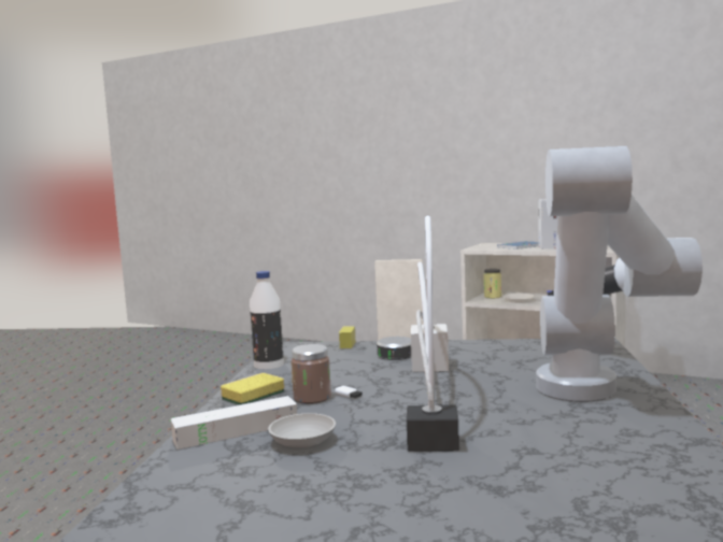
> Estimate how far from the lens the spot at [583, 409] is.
~1.09m.
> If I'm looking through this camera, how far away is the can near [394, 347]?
~1.42m.
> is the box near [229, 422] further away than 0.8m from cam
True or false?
True.
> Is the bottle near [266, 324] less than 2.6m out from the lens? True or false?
True.
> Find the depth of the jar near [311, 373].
~1.17m.
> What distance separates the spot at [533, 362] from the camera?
~1.36m.
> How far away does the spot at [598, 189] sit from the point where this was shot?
~0.97m.
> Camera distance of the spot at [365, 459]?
~0.94m.
